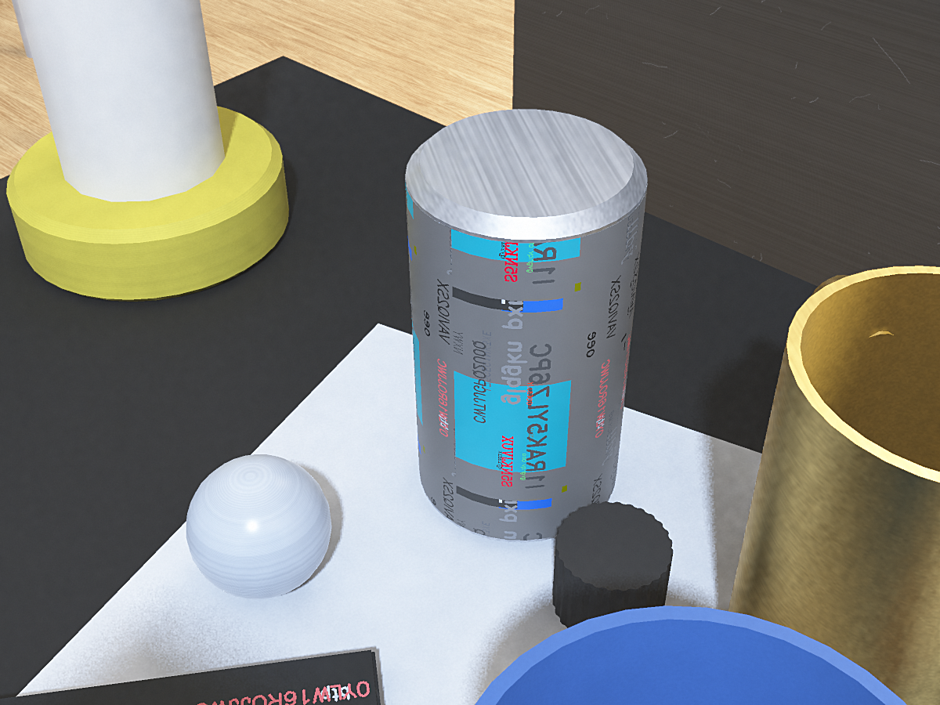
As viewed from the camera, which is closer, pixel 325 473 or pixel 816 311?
pixel 816 311

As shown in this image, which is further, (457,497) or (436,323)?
(457,497)

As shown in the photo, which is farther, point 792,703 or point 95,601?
point 95,601

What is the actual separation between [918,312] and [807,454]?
0.064 meters

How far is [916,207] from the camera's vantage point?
2.200 ft

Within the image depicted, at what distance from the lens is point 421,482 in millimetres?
380

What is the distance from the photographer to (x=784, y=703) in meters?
0.211

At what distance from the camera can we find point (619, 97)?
0.781 meters

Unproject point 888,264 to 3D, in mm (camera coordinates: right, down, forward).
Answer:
(255, -54, 702)

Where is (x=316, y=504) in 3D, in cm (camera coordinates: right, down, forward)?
(-4.5, 4.4, 33.6)

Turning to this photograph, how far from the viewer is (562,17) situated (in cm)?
78.0

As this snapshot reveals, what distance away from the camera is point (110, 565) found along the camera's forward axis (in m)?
0.362

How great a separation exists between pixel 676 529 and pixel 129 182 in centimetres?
25.3

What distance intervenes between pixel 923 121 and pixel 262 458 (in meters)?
0.464

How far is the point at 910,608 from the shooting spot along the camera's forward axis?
25.2cm

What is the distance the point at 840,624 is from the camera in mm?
266

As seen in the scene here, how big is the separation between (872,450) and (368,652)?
15.5 cm
